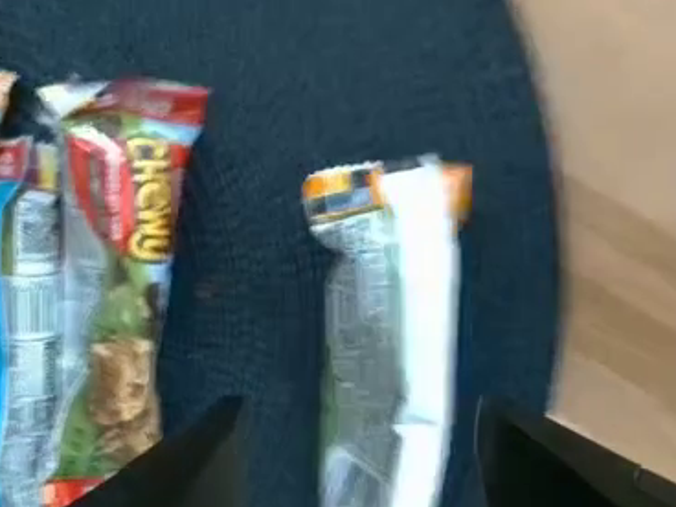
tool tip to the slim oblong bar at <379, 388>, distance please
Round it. About 5 cm
